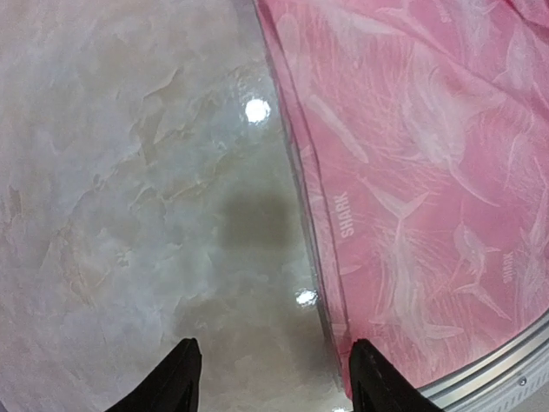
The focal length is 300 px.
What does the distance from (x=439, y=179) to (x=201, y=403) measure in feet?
0.76

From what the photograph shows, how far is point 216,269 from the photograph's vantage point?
170 mm

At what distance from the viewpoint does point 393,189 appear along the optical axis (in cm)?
17.0

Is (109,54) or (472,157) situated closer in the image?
(109,54)

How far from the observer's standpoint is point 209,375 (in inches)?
7.08

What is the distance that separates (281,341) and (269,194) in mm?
95

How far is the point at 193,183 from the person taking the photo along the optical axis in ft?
0.53

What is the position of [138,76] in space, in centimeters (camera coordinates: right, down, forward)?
(-8.1, -7.7, 15.2)

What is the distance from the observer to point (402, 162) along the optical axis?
0.17 metres

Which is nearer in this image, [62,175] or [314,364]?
[62,175]

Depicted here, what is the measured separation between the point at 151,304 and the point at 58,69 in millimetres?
169

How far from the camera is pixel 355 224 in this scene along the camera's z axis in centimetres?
17.2

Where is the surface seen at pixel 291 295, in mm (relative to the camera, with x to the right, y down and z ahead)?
(10, 55, 175)

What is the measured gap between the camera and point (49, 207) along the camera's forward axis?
0.519 feet

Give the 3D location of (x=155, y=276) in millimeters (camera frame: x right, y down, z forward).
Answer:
(-73, 44, 169)

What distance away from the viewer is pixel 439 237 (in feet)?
0.58

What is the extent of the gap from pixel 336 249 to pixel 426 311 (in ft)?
0.29

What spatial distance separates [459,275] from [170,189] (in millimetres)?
203

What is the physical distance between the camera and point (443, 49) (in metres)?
0.16

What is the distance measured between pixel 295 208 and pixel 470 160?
0.416 ft
